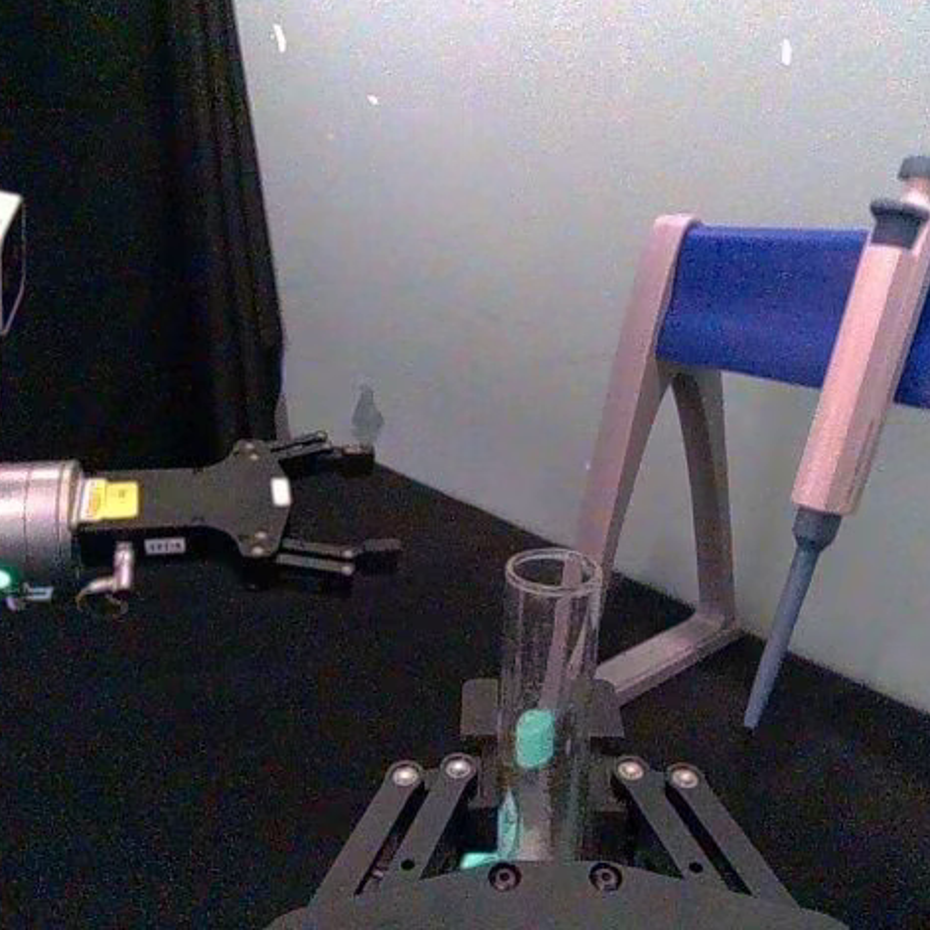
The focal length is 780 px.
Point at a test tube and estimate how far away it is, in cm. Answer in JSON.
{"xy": [543, 595], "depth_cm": 13.3}
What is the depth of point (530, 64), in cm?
58.8
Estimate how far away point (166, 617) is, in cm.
53.9
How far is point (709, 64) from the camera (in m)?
0.475
